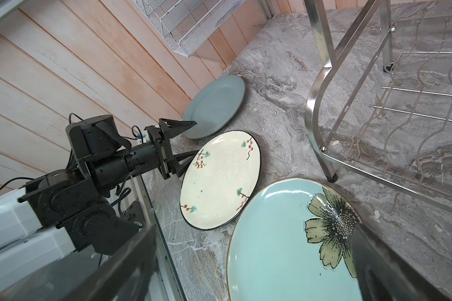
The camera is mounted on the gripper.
Measured sideways from the fingers, the position of the pale blue plate near (277, 271) is 3.0 cm to the right.
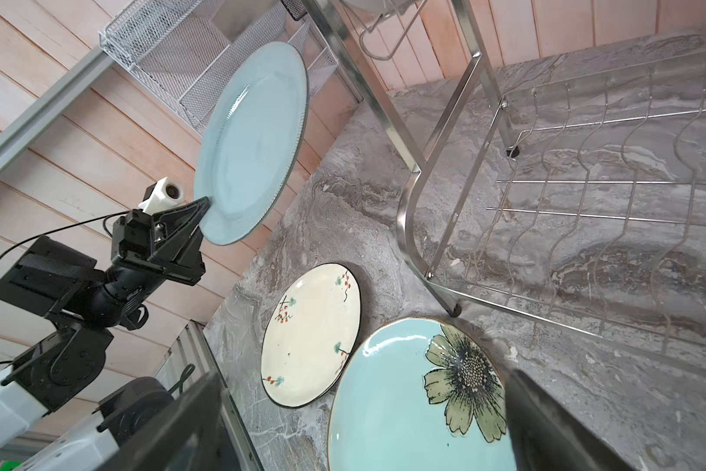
Measured sideways from the fingers, the position of the pale blue plate near (253, 134) is 13.5 cm to the left.
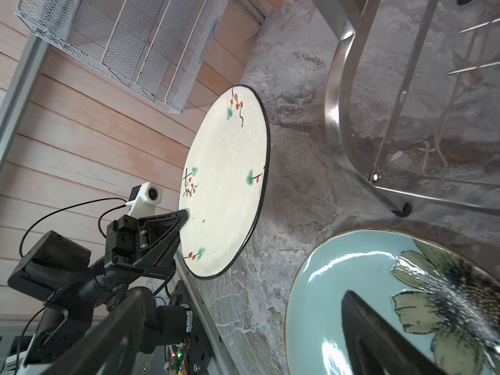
Measured sideways from the fingers, the position of the cream floral plate near (442, 302) is 15.5 cm to the right.
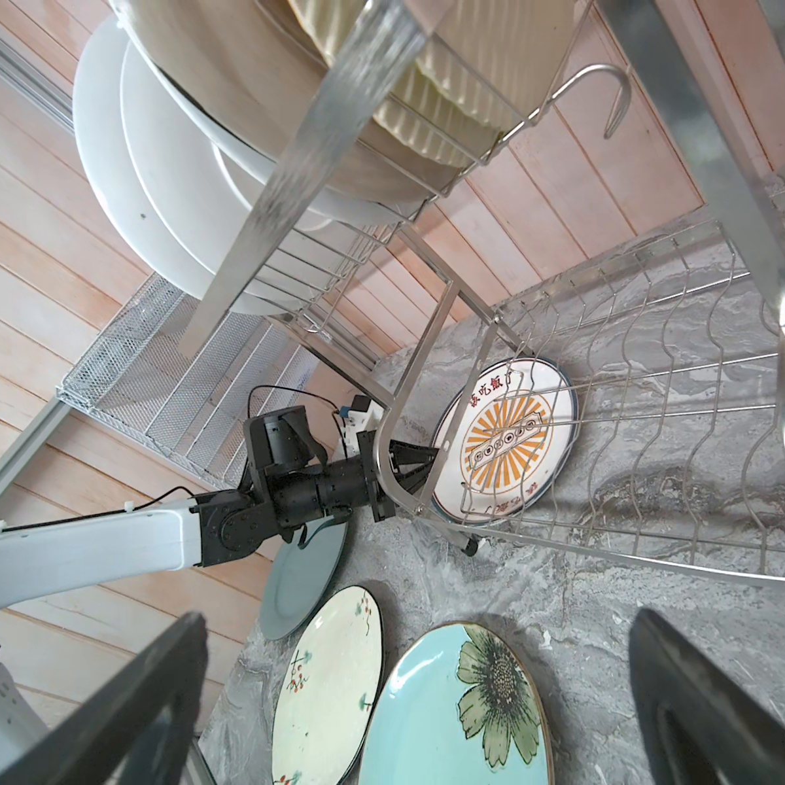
Measured sideways from the fingers, the position of the white sunburst plate near (509, 448) is 9.8 cm to the right.
